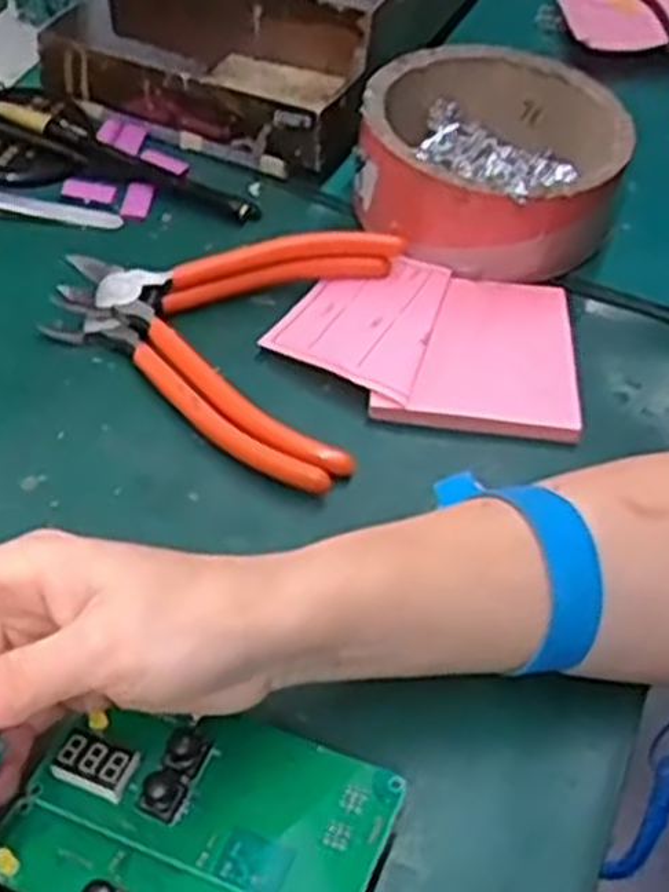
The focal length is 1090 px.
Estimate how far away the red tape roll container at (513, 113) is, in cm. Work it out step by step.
Endpoints: (356, 147), (634, 147)
Physical size: about 13.3 cm
Size in pixels = 634 - 356 = 278 px
Depth = focal length * physical size / size in pixels = 1090 * 13.3 / 278 = 52.1 cm
